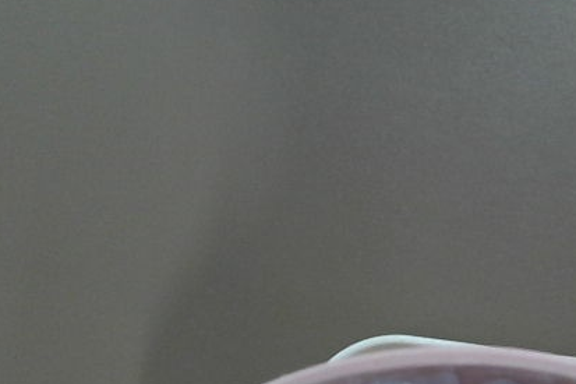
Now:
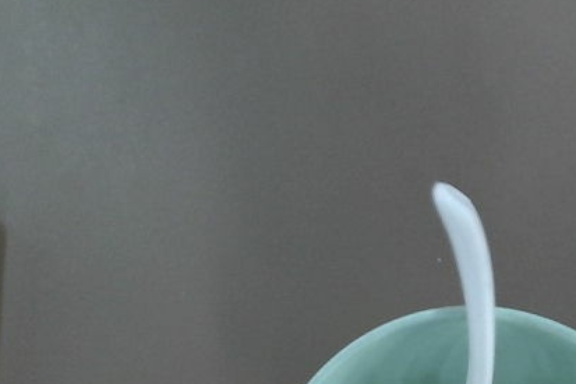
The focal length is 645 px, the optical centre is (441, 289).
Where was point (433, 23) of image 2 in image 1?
out of view
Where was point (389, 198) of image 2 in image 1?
out of view
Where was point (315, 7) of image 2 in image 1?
out of view
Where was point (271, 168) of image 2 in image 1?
out of view
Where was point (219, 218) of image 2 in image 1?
out of view
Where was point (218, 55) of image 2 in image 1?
out of view
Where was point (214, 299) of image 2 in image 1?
out of view
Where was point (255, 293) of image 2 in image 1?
out of view
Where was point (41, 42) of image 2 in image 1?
out of view
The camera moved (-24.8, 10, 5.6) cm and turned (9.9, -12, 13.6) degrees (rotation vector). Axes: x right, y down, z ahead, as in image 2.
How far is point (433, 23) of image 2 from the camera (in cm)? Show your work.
Same point in image 1: out of view, so can't triangulate
Depth ≈ 26.4 cm
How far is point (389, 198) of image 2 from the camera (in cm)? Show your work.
Same point in image 1: out of view, so can't triangulate
Depth ≈ 26.0 cm
